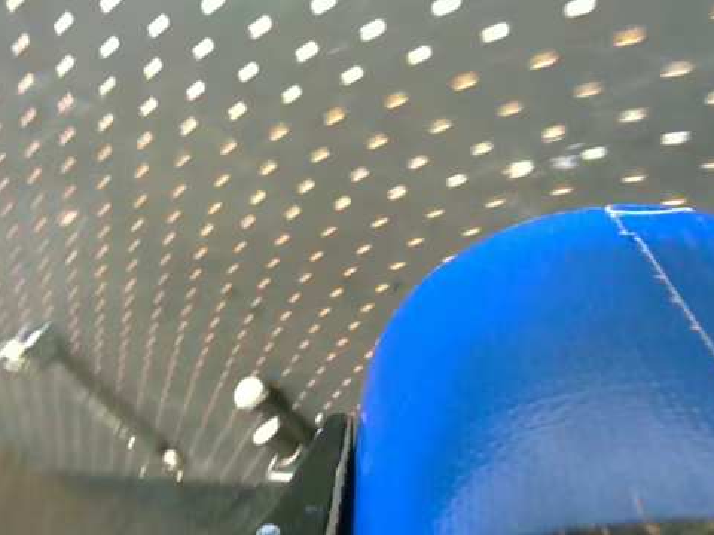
- What's the range from the camera to the spot at (x=631, y=265) (centimetres)? Just the number.
= 7.0
- How far into the scene is the spot at (x=30, y=165), counting from the camera (centimetres)? Just the number.
= 25.8
- Which is the far one, the spot at (x=378, y=201) or the spot at (x=679, y=476)?
= spot at (x=378, y=201)
- Tell me how far into the scene the spot at (x=507, y=28) sits, measured from the camera. Answer in centimetres. Just the number.
= 16.4
- Say the depth of the spot at (x=58, y=370). Answer in centimetres. Just the number.
= 40.6
- The spot at (x=396, y=293) — depth (centimetres)? Just the number.
= 25.6
- how far the spot at (x=679, y=476) from the spot at (x=378, y=201)
Answer in centimetres. Just the number.
= 18.2
